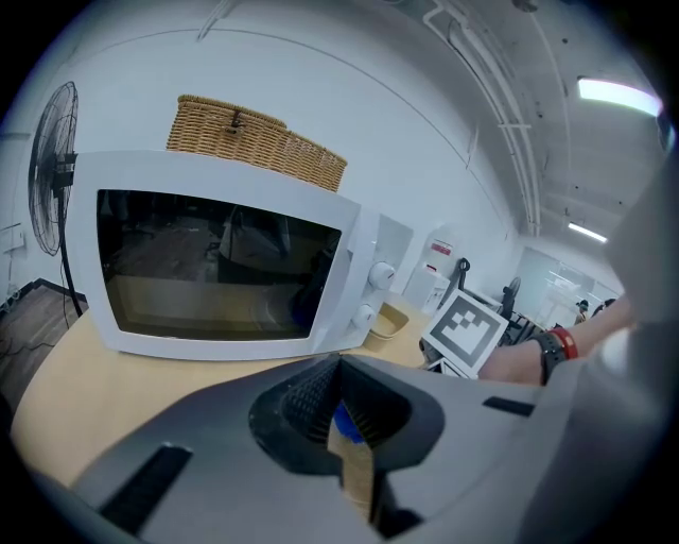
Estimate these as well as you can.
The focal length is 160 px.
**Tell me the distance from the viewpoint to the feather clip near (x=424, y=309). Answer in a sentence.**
No feather clip in view, so I can't say.

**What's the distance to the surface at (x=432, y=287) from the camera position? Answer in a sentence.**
From where the picture was taken, the surface at (x=432, y=287) is about 1.426 meters away.

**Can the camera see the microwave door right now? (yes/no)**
Yes

